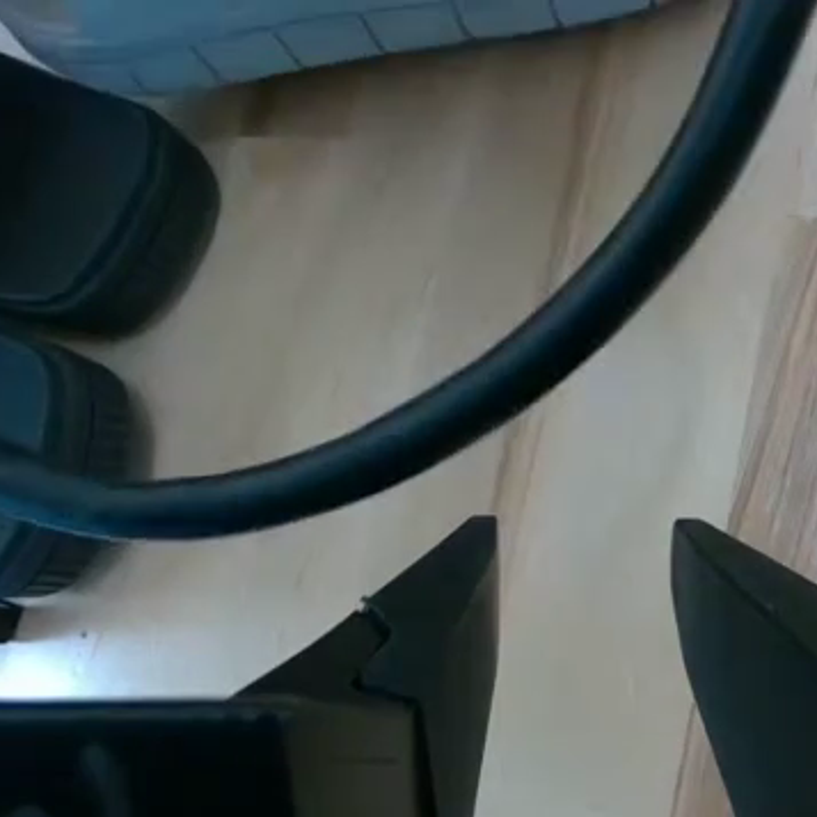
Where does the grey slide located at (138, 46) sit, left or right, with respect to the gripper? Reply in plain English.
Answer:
To grasp the grey slide located at (138, 46), the jaws have to slide left.
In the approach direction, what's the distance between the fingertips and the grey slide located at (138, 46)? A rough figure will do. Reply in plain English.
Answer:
The grey slide located at (138, 46) lies ahead of the gripper tips, along the gripper axis, by 0.14 m.
